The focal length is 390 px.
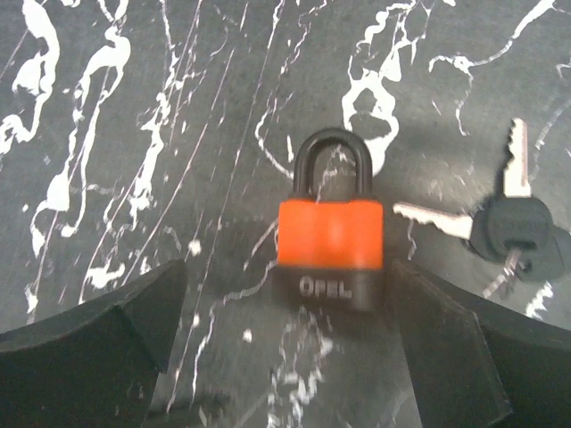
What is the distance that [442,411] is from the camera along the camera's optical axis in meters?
0.099

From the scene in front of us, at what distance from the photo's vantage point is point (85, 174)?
0.196 meters

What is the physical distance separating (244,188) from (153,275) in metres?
0.067

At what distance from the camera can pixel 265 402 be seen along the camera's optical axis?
0.600 ft

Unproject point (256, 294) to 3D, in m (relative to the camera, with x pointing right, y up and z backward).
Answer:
(-0.013, -0.037, -0.180)

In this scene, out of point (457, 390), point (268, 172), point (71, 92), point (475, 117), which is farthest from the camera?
point (71, 92)

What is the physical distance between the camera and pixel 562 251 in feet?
0.479

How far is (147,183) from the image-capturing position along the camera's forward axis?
188 mm

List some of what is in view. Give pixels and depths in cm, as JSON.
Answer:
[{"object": "orange padlock", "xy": [329, 241], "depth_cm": 14.8}, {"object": "keys", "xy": [521, 223], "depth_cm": 14.4}]

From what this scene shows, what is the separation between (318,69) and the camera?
16.6cm

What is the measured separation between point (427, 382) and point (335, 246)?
5.7 cm

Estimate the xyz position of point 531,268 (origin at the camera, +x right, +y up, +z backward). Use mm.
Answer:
(97, -22, -150)

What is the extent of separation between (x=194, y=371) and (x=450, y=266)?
13.0 cm

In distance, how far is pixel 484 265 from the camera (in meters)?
0.156

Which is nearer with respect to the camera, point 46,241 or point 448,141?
point 448,141

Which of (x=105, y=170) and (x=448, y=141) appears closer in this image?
(x=448, y=141)

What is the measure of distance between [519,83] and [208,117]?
130 mm

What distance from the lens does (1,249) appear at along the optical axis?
0.212 meters
